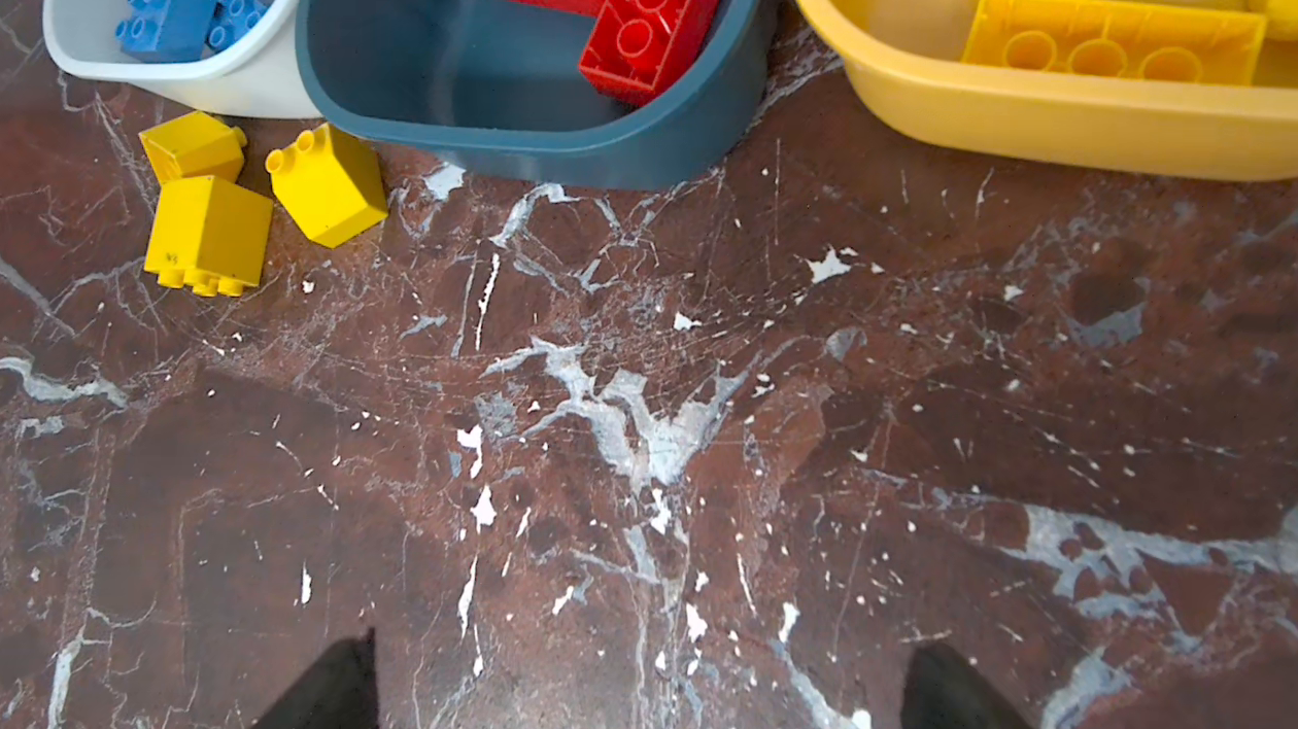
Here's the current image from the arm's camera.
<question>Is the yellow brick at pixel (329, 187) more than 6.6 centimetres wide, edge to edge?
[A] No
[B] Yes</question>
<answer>[A] No</answer>
